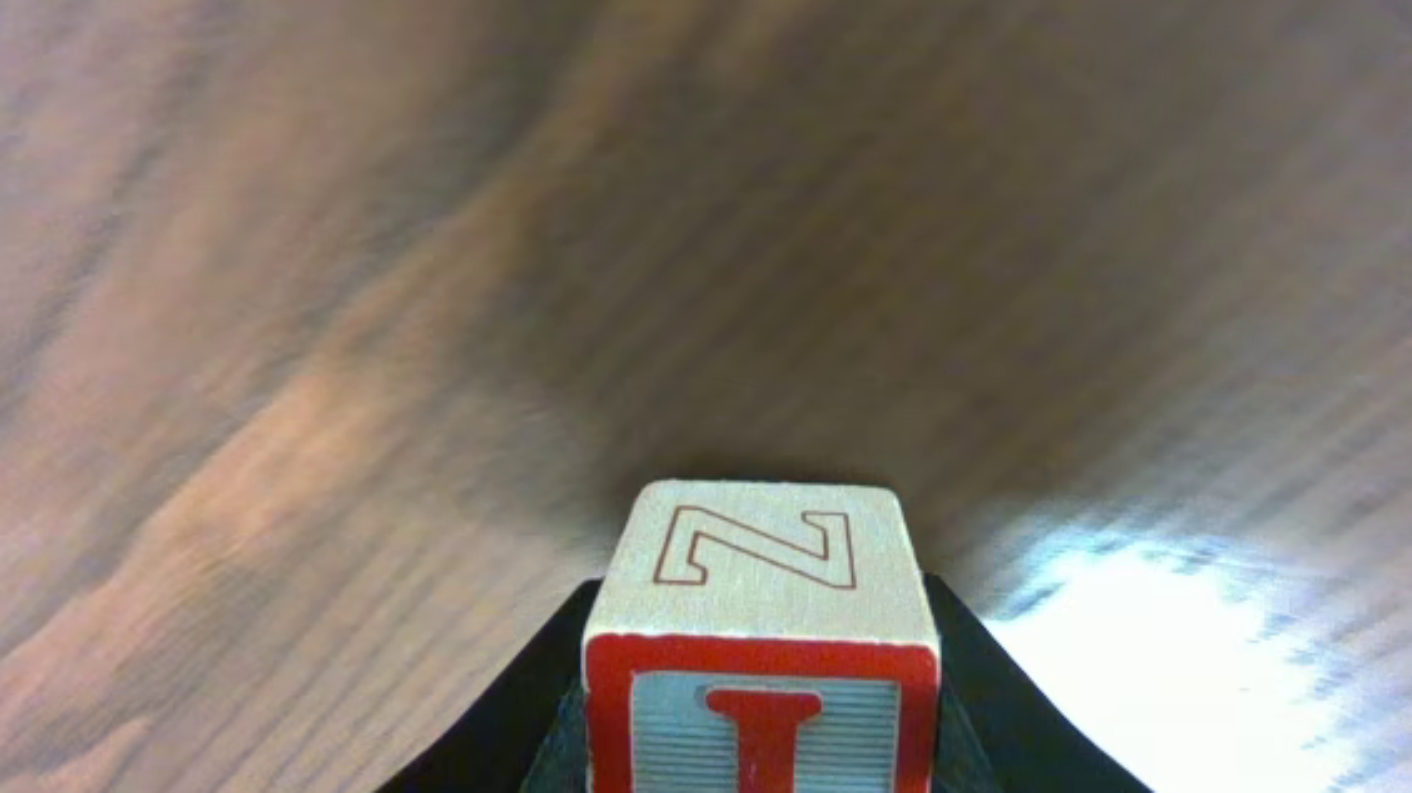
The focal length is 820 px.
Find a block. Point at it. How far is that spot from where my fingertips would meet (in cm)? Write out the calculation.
Where the fingertips would meet: pixel (744, 640), depth ≈ 9.5 cm
Block: pixel (762, 634), depth ≈ 6.7 cm
Forward = object depth - fingertip depth = 6.7 - 9.5 = -2.8 cm
Right of the fingertips ≈ 0.2 cm
Down from the fingertips ≈ -1.1 cm
Straight-line distance = √(forward² + right² + down²) = √((-2.8)² + 0.2² + (-1.1)²) = 3.0 cm
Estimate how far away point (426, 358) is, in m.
0.102
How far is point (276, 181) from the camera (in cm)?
10.0
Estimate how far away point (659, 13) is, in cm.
8.6
